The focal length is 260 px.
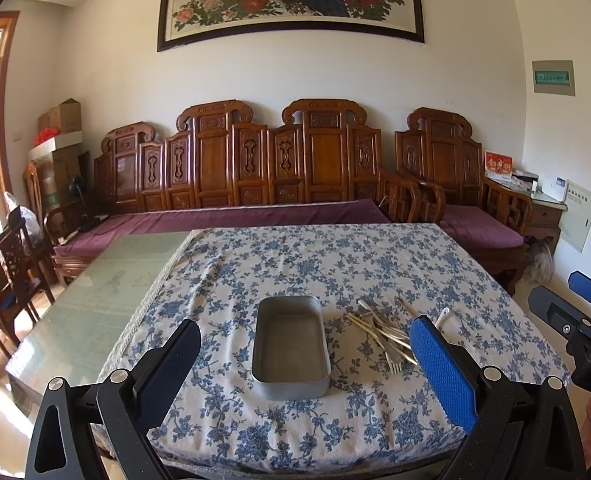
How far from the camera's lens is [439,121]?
142.3 cm

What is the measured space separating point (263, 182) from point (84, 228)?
1297 millimetres

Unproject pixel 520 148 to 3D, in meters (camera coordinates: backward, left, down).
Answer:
(-1.437, -1.822, -0.772)

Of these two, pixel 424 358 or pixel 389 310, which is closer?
pixel 424 358

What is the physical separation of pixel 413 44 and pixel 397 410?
193.2 centimetres

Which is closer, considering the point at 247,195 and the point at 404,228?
the point at 404,228

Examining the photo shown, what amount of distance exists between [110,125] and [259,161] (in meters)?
1.254

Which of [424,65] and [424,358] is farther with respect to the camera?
[424,65]

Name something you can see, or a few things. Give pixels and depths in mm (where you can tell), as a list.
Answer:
- blue-and-white floral tablecloth (349, 264): 724 mm
- green glass tabletop (107, 293)
- purple cushion (230, 217): 1407 mm

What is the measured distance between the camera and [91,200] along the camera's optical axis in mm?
1538

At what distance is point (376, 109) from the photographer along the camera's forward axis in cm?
146.4

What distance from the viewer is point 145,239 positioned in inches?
36.22

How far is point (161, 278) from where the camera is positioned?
2.226ft

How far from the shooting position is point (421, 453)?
0.865 feet

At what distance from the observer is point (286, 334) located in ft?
1.609

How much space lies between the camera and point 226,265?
0.735 metres

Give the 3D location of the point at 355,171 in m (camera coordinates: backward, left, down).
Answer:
(-1.535, -0.367, -0.421)

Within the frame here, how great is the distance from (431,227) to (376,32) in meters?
1.313
